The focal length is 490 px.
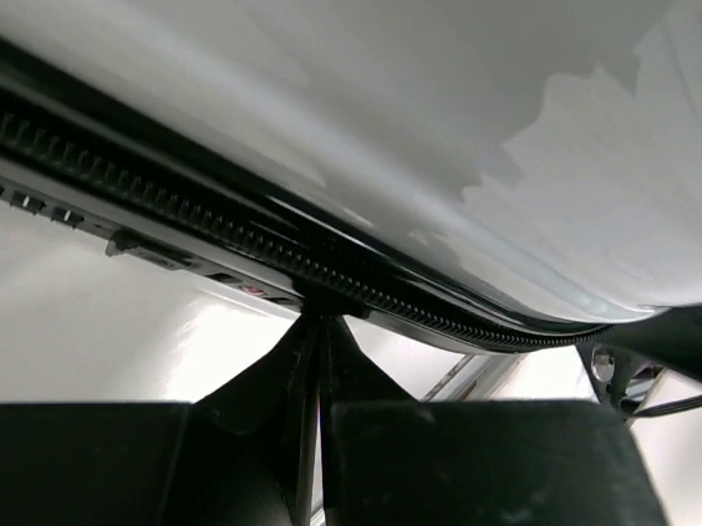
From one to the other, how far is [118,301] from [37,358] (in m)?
0.030

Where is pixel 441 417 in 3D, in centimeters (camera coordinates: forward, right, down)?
(3.4, 0.6, 1.1)

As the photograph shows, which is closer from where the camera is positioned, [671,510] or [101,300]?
[101,300]

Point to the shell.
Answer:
[372, 100]

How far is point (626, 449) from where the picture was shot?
3.3 cm

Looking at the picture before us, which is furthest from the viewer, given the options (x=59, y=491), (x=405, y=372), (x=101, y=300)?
(x=405, y=372)

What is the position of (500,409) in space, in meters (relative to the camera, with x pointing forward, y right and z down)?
(0.034, 0.011, 0.010)

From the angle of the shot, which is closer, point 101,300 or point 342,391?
point 342,391

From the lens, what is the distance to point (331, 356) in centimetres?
10.4

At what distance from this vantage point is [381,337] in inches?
9.30

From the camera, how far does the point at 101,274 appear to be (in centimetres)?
16.5

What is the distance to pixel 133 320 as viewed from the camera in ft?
0.557

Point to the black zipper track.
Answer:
[187, 204]

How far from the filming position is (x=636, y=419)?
0.369m

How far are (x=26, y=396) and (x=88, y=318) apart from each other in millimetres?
30

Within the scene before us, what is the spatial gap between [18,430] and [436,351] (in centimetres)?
23.6

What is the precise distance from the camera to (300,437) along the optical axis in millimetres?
93

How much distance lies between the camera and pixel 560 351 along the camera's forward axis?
0.321m

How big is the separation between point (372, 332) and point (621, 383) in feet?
0.759
